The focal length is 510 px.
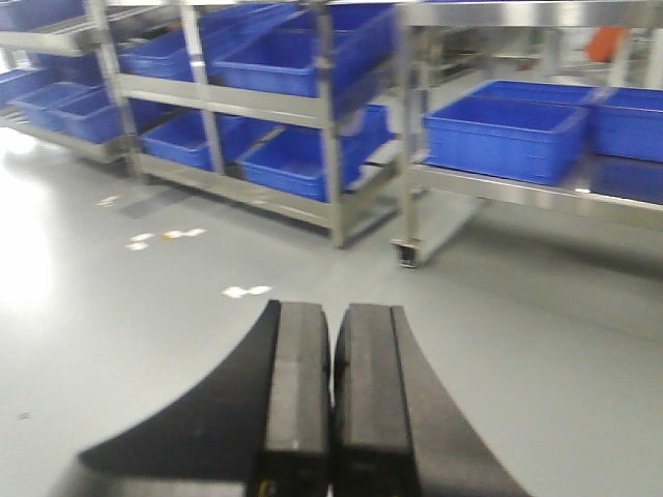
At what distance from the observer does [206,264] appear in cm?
190.6

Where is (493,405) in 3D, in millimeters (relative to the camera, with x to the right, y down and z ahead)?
(403, 432, 1228)

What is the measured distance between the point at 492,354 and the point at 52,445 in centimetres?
111.9

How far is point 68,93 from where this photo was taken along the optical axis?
312.4 centimetres

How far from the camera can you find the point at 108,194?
102.09 inches

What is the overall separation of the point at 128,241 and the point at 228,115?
70.6 cm

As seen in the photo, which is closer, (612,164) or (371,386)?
(371,386)

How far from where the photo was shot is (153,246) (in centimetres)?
206.3

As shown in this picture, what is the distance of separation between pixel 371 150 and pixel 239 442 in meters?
2.146

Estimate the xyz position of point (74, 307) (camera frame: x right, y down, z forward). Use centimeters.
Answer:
(-83.2, 27.8, 171.7)

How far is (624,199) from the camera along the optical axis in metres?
1.330

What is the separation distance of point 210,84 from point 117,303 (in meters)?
0.953

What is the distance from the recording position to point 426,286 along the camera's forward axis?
5.525 feet

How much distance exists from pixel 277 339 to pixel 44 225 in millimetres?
2528

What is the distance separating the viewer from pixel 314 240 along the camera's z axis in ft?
6.614

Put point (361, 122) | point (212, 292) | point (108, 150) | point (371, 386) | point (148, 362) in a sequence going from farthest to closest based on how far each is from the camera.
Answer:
point (108, 150), point (361, 122), point (212, 292), point (148, 362), point (371, 386)

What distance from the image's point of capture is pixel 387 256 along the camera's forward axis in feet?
6.139

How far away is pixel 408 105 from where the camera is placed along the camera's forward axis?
1589 mm

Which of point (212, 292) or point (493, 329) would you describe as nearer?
point (493, 329)

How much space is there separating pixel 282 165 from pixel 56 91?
70.30 inches

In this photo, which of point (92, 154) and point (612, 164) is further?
point (92, 154)

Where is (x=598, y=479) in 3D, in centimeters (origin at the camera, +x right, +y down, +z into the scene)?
(55.2, 51.7, 103.9)

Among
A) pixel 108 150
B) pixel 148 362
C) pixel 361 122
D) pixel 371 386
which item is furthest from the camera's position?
pixel 108 150
